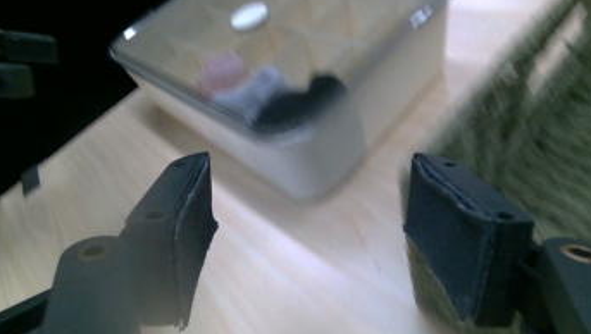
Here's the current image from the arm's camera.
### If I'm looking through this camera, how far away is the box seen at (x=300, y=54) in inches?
About 13.8 inches

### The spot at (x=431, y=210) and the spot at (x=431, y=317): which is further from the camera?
The spot at (x=431, y=317)

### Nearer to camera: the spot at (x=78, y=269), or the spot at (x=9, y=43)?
The spot at (x=78, y=269)

